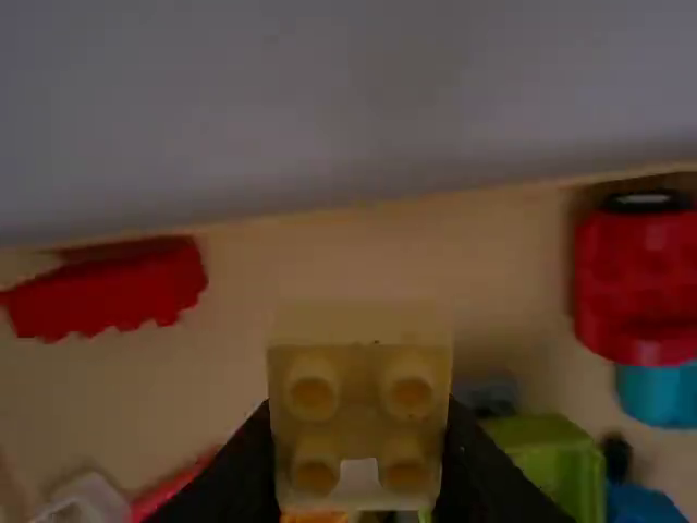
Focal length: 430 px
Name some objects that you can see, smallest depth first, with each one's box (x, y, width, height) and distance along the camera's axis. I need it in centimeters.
1. white plastic toy piece: [267, 302, 185, 211]; 7.6 cm
2. red toy block: [574, 209, 123, 158]; 14.3 cm
3. red toy block: [1, 236, 206, 106]; 14.8 cm
4. green toy block: [482, 414, 124, 109]; 14.8 cm
5. blue toy block: [616, 360, 81, 69]; 16.0 cm

